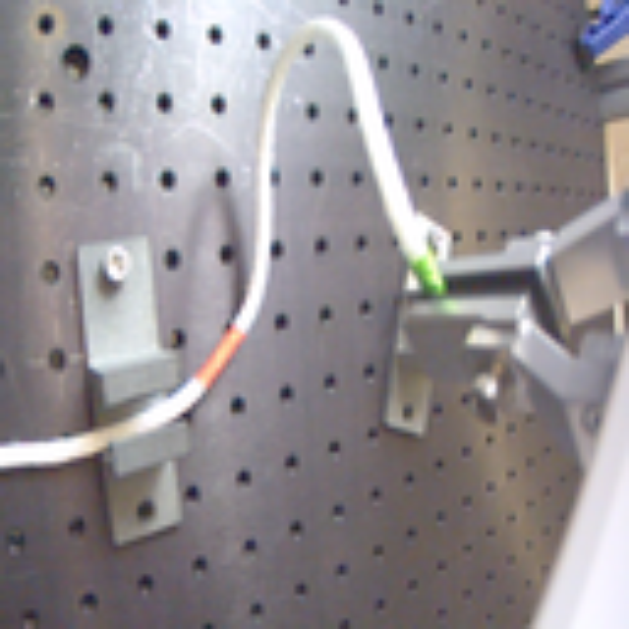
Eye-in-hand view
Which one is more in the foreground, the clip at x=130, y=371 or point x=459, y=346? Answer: Point x=459, y=346.
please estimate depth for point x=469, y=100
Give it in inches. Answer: Depth: 12.2 in.
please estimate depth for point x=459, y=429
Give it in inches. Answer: About 11.8 in from the camera.
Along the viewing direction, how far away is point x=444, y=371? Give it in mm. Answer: It's about 132 mm away.
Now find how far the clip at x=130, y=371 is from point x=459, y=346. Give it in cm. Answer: About 10.8 cm.
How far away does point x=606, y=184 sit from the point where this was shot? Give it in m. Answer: I'd estimate 0.430 m.
